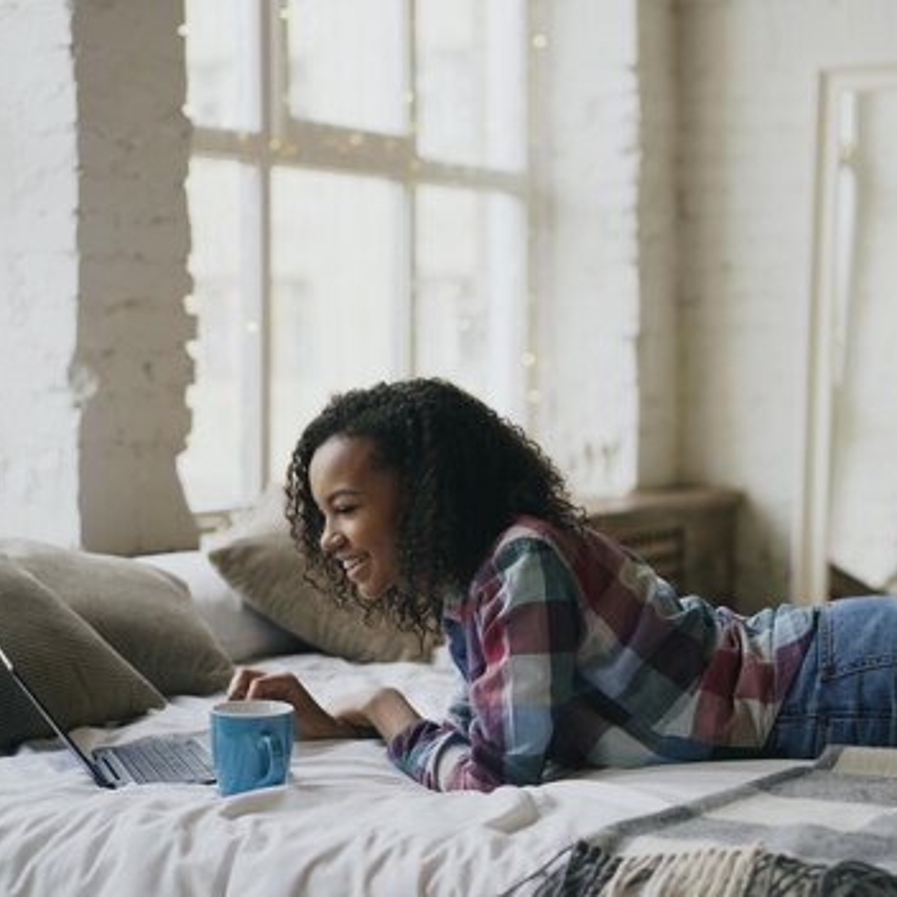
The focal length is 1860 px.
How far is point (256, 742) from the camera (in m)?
2.25
